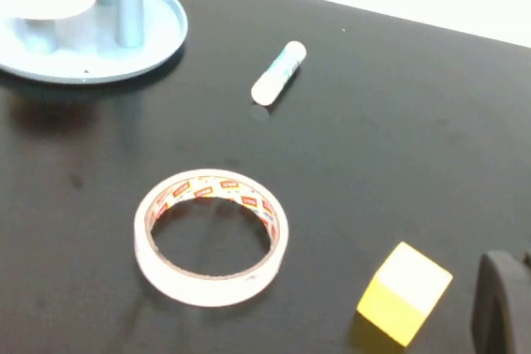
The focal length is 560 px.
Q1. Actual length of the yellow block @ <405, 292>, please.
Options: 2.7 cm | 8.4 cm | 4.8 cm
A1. 4.8 cm

